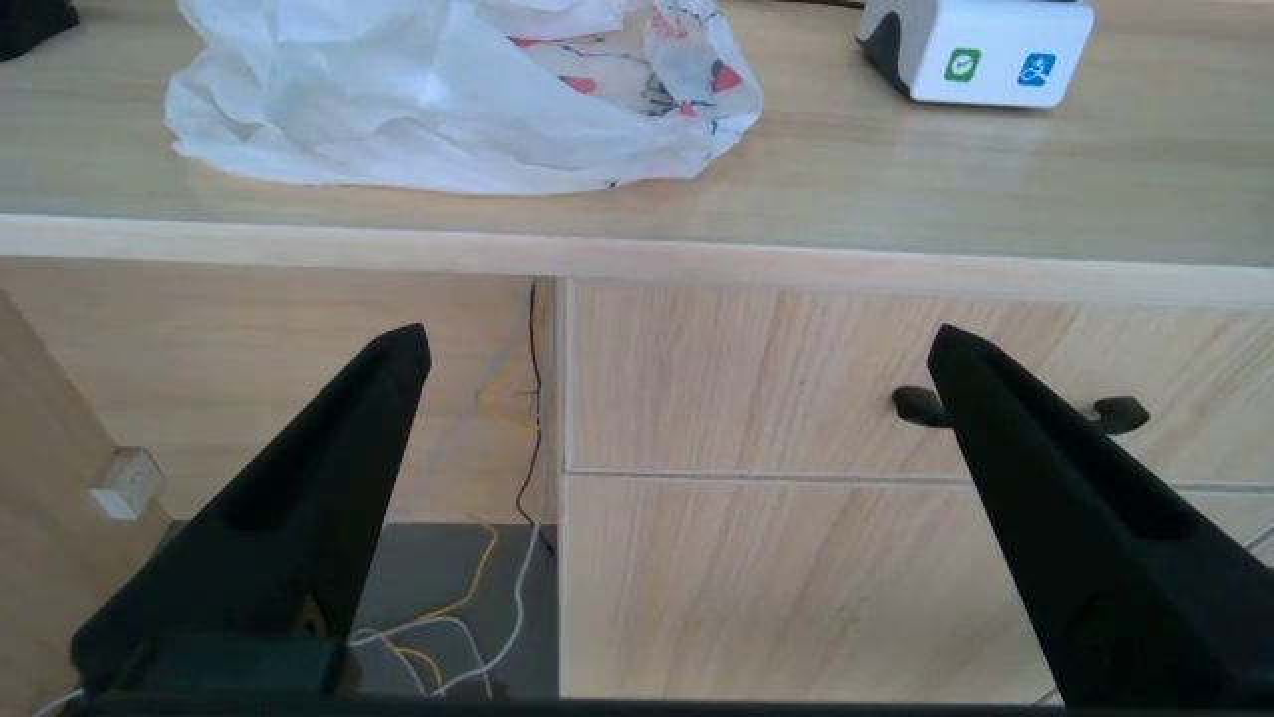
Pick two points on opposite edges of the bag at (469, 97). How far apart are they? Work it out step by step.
Actual size ≈ 27.1 cm
Edge pixels: (166, 97), (763, 97)
Size in the image = 763 − 166 = 597 px
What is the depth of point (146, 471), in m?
1.048
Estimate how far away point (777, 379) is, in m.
0.306
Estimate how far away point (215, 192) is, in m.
0.263
